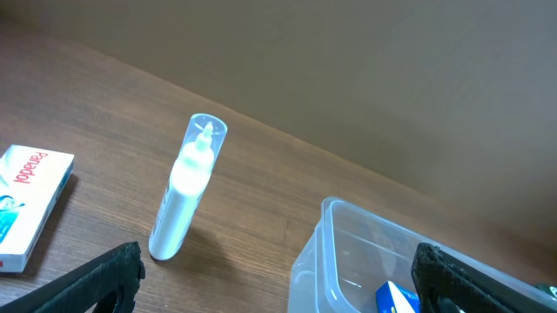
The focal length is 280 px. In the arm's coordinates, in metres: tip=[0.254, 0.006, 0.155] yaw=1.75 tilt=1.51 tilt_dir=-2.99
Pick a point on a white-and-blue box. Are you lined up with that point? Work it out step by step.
White-and-blue box: at (31, 202)
Where the gripper would land if lowered straight down: below the image
Gap right in the image ~ -0.150 m
Gap up in the image ~ 0.108 m
Image right, in the arm's axes = (cos(yaw), sin(yaw)) = (cos(1.75), sin(1.75)) = (-0.178, 0.984)
Image up, in the arm's axes = (-sin(yaw), cos(yaw)) = (-0.984, -0.178)
Move = gap right * image right + gap up * image up = -0.150 * (-0.178, 0.984) + 0.108 * (-0.984, -0.178) = (-0.080, -0.167) m
Target = tip + move = (0.254, 0.006) + (-0.080, -0.167) = (0.174, -0.161) m
Length of the move = sqrt((-0.080)**2 + (-0.167)**2) = 0.185 m
Lined up (within 0.02 m)? 0.185 >= 0.02, so no
